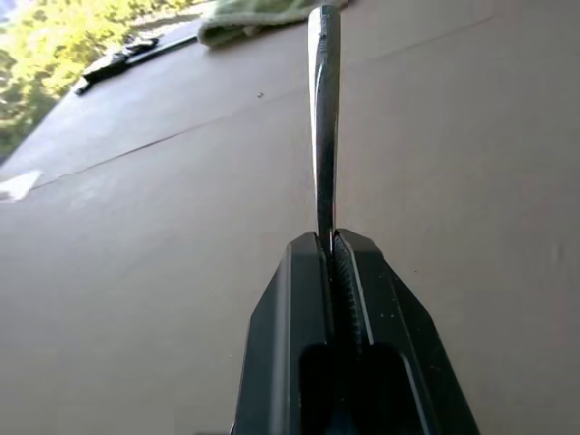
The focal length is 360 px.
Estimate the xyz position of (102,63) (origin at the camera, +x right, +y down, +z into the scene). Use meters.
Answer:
(-0.264, -0.220, 0.500)

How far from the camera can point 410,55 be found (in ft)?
0.714

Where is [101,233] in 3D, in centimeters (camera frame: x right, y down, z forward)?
(-10.5, 0.8, 19.9)

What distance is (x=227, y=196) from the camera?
0.586 ft

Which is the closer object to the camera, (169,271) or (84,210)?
(169,271)

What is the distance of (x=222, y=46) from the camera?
38.4 cm

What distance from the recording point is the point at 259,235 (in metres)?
0.149

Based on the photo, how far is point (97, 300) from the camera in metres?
0.158

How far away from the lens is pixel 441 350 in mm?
61

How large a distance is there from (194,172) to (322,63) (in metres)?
0.129

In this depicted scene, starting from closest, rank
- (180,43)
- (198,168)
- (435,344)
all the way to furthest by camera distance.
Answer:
(435,344), (198,168), (180,43)

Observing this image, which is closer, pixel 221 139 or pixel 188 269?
pixel 188 269

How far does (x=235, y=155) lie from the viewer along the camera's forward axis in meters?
0.204

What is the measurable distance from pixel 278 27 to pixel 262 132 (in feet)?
0.692

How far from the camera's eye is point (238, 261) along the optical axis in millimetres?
143

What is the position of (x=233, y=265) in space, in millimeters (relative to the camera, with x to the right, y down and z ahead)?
(-22, 19, 142)

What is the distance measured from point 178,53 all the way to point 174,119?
0.644ft

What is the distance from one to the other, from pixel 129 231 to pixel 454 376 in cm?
17.4

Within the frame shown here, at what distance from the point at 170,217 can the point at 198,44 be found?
324mm

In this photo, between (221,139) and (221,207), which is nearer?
(221,207)

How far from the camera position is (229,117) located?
245mm

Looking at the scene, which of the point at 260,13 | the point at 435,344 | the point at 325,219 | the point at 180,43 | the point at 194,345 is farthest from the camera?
the point at 180,43

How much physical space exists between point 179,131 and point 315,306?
22.5 centimetres
